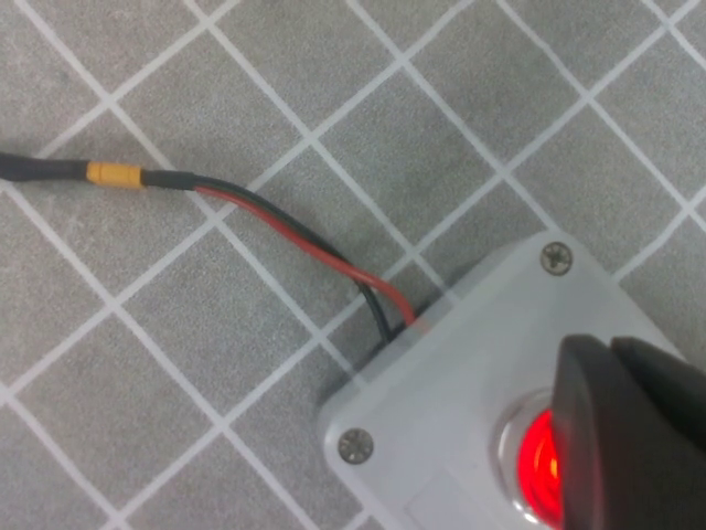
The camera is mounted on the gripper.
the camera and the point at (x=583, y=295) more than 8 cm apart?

Yes.

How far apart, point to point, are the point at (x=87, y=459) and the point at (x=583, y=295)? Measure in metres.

0.144 m.

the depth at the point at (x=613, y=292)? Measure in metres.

0.141 m.

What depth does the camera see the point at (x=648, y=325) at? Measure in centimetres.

14.3 cm.

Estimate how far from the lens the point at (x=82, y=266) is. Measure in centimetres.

19.9 cm.

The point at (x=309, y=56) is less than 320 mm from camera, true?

Yes.

